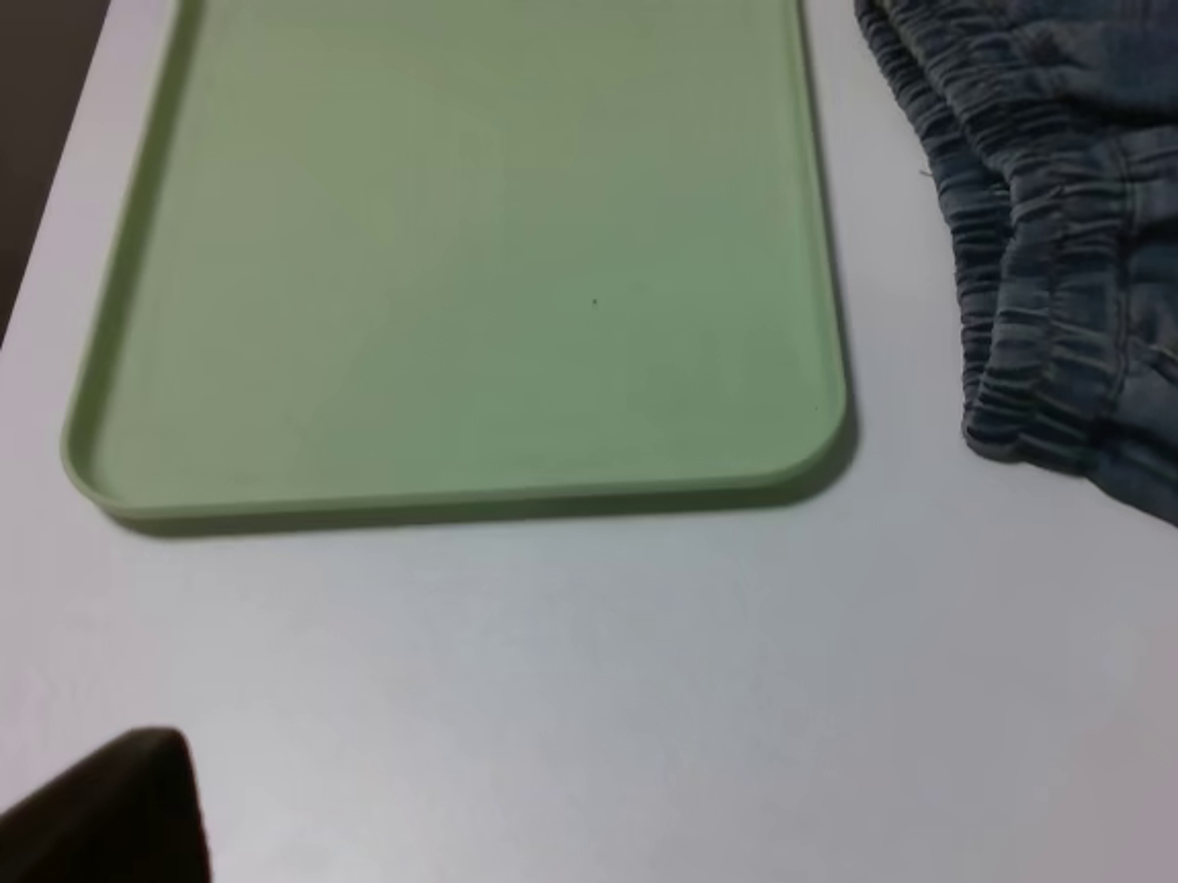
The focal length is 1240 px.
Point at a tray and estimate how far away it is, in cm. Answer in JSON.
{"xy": [453, 250], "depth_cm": 48.2}
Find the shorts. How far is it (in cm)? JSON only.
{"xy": [1140, 316], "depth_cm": 39.7}
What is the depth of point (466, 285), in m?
0.472
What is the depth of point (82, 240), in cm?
50.6
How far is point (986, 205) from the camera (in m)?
0.432
